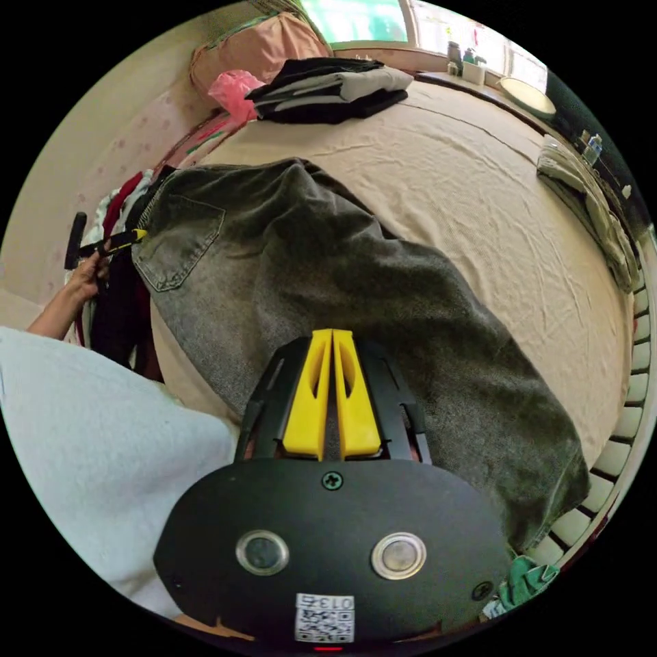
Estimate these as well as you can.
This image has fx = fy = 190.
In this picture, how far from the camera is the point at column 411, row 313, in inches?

Maybe 5.8 in.

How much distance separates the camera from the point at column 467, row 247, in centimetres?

I'd estimate 17.8 cm.

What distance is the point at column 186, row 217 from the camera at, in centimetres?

Around 24.3 cm.

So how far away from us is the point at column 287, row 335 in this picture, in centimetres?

Its depth is about 17.0 cm.

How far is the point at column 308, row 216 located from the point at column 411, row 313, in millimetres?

They're about 137 mm apart.

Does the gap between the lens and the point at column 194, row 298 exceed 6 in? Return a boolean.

true

